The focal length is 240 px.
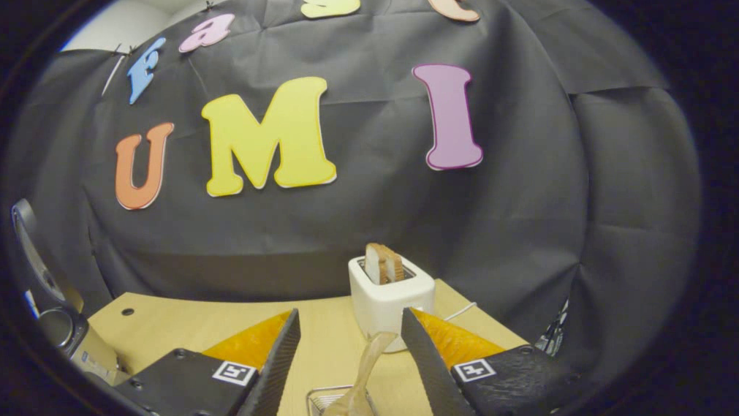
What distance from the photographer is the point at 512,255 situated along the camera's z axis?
59.3 cm

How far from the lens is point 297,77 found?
0.526 m

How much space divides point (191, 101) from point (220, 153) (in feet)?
0.816

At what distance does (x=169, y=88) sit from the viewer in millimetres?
491

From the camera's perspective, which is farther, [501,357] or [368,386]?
[368,386]

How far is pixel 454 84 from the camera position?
53.1 centimetres

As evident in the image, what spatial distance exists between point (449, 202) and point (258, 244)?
1.635ft

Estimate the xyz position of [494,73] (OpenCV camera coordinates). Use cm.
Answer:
(37.1, -44.4, 52.4)

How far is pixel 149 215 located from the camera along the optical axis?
1.670ft

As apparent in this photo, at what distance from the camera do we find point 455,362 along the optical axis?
0.069 metres

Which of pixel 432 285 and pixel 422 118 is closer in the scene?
pixel 432 285

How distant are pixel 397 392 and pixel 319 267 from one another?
1.292ft

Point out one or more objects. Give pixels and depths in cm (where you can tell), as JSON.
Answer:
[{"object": "holder", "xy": [344, 415]}, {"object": "toaster", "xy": [387, 298], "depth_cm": 34.8}]

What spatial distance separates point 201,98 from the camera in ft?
1.667

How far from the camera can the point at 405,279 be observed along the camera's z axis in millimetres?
431

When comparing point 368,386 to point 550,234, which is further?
point 550,234

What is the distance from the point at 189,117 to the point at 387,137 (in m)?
0.570

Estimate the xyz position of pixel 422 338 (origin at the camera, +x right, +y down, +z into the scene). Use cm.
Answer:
(2.7, 7.0, 9.8)
